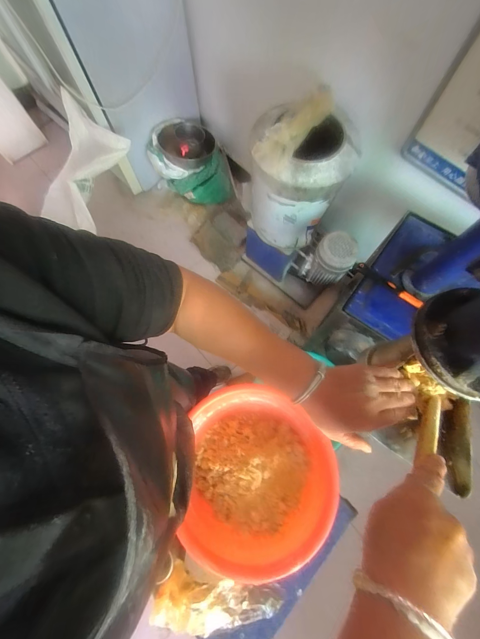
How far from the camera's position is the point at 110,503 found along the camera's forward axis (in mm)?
179

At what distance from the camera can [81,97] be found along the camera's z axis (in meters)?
1.339

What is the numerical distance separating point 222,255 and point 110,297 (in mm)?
1555

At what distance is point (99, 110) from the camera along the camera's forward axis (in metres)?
1.370

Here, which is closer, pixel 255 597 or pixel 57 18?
pixel 255 597

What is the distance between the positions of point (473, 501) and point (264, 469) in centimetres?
113.9

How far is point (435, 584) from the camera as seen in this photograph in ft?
0.627

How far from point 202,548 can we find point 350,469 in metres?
0.828

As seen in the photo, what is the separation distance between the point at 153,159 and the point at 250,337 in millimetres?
1710

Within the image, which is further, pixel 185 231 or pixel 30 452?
pixel 185 231

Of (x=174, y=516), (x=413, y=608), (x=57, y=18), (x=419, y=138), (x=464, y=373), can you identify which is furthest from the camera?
(x=57, y=18)

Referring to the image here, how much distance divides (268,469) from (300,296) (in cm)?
100.0

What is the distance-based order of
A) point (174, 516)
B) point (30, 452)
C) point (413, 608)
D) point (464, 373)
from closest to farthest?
1. point (30, 452)
2. point (413, 608)
3. point (464, 373)
4. point (174, 516)

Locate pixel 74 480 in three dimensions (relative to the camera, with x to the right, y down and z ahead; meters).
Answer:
(-0.105, 0.102, 0.165)

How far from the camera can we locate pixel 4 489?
0.131 metres

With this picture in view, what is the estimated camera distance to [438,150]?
32.27 inches

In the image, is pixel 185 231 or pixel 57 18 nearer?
pixel 57 18

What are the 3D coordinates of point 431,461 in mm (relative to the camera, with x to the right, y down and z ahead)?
(205, 152, 278)

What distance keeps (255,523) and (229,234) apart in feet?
4.842

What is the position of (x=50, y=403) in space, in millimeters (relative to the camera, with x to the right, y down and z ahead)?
(-119, 53, 164)

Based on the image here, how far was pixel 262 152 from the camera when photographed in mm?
851

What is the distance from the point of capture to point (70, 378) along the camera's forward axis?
0.180 metres

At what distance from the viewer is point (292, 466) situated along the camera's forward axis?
76.3cm
